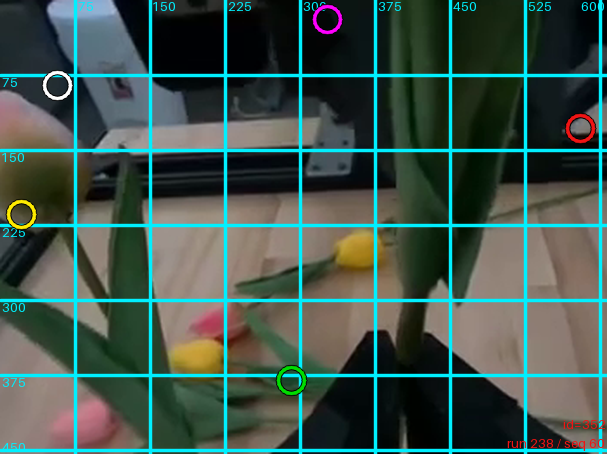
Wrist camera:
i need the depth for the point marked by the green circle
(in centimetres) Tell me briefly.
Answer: 43.3 centimeters, roughly.
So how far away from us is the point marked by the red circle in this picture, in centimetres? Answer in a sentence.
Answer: Its depth is about 67.9 centimeters.
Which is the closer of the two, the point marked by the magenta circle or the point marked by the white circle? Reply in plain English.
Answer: The point marked by the magenta circle, by the look of it.
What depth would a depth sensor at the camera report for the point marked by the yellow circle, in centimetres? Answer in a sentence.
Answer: I'd estimate 17.8 centimeters.
